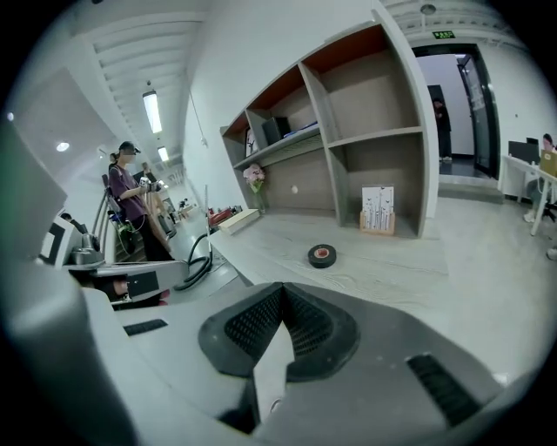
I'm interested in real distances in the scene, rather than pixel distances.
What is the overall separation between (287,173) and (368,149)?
40.2 centimetres

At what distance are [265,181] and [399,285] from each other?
0.803m

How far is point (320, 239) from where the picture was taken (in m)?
0.415

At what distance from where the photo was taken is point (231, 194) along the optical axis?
1515 millimetres

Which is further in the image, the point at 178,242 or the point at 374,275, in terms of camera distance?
the point at 178,242

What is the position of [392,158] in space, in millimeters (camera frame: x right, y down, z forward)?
(346, -189, 321)

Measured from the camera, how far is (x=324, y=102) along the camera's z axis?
319 millimetres

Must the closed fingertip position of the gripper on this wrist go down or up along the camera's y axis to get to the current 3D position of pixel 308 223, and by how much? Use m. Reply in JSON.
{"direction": "up", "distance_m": 0.035}

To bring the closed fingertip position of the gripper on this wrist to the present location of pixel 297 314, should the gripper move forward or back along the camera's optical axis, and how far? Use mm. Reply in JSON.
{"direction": "back", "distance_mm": 22}

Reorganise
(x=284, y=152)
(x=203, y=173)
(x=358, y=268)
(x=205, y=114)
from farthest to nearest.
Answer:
(x=203, y=173), (x=205, y=114), (x=284, y=152), (x=358, y=268)

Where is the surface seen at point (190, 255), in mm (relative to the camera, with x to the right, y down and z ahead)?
(-1042, 412, 1275)

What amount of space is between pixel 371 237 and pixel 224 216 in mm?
1366

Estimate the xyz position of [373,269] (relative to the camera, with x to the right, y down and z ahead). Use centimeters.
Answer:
(20.0, 11.2, 24.6)

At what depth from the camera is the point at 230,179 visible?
1335mm

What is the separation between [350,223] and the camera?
0.438 metres

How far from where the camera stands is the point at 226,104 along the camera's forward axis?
78.8cm

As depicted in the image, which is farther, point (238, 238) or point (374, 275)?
point (238, 238)

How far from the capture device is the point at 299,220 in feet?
1.903

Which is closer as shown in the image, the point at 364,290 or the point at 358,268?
the point at 364,290

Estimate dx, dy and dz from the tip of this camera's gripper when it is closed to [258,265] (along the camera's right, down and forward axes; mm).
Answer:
(-66, 88, 279)

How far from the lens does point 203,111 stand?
43.32 inches

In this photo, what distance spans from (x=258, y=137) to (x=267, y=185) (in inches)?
13.12

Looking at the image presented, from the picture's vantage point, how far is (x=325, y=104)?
327 millimetres

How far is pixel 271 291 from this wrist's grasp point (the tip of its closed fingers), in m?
0.016

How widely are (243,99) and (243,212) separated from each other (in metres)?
0.741

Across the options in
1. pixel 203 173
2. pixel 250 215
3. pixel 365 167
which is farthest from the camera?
pixel 203 173

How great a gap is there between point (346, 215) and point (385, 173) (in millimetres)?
207
